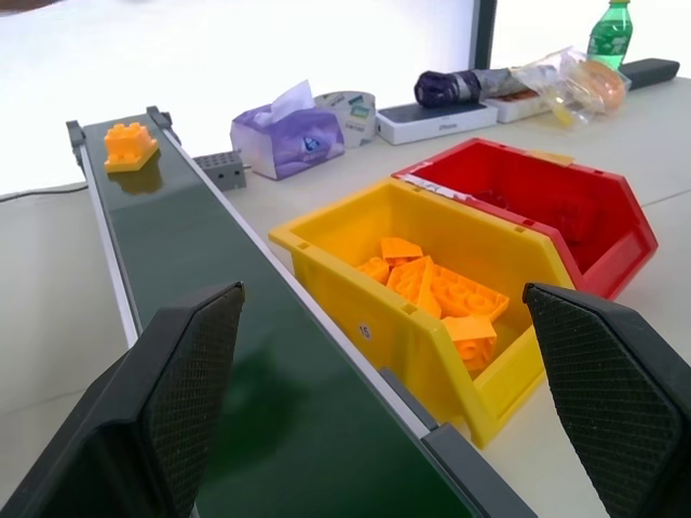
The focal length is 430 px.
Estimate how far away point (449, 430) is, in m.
0.161
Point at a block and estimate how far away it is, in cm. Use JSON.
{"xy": [130, 146], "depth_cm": 42.6}
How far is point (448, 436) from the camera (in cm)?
15.8
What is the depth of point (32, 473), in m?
0.053
